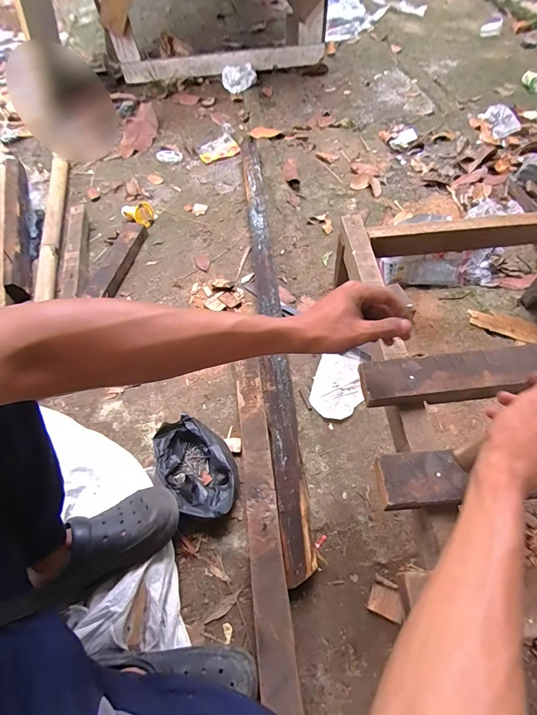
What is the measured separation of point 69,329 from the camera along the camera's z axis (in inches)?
10.52

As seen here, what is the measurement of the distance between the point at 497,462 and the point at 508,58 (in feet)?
8.049

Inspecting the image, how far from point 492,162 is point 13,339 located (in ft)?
5.202

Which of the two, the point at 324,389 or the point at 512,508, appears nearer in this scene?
the point at 512,508

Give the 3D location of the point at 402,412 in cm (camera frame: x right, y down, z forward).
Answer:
(18.6, 7.7, 48.1)

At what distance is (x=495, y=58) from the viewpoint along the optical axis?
1.866m

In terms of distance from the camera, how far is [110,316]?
28.5 cm

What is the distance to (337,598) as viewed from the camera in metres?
0.599

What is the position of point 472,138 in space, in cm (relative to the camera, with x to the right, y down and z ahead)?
(79.9, -85.0, 141.2)

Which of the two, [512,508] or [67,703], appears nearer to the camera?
[512,508]

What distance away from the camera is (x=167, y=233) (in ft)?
3.918

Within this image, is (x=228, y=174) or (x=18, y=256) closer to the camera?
(x=18, y=256)

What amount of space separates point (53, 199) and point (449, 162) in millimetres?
1399

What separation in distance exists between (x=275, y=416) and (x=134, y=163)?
3.951ft

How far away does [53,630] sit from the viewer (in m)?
0.381

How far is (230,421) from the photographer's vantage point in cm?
79.4

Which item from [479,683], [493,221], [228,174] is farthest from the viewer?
[228,174]

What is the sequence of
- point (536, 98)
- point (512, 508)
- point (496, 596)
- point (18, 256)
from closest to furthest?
point (496, 596) → point (512, 508) → point (18, 256) → point (536, 98)

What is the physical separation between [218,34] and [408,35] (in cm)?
108.1

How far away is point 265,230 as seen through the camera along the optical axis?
3.618 feet

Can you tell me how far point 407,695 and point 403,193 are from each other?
1.366 m

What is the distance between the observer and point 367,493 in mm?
686

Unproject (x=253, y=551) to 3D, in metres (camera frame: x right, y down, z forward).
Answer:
(-0.026, 0.347, 0.608)
